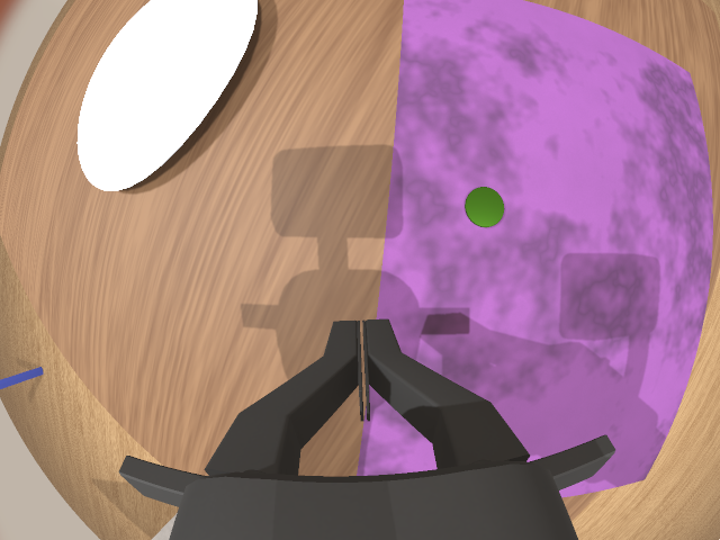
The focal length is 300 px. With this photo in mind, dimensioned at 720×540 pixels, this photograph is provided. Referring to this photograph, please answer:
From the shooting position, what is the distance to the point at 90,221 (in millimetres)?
184

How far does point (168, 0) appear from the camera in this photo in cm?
14.9

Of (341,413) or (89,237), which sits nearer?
(341,413)

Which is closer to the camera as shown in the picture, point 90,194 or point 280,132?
point 280,132

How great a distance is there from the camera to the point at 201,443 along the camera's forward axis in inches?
6.95

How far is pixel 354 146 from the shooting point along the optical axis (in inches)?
5.71

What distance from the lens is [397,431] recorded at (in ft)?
0.495

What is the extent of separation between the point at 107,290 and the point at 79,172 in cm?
12.5

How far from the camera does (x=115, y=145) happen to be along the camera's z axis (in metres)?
0.166

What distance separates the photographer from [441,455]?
5.9 centimetres

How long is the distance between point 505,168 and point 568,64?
90mm

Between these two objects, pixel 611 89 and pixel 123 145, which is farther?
pixel 123 145

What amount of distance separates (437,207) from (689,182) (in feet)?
0.619

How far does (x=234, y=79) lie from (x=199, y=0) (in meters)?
0.105

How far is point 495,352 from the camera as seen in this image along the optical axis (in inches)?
5.51

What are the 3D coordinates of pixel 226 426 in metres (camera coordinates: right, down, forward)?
(-0.090, 0.106, 0.170)

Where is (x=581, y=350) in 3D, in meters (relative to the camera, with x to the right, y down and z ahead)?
(0.122, 0.044, 0.131)
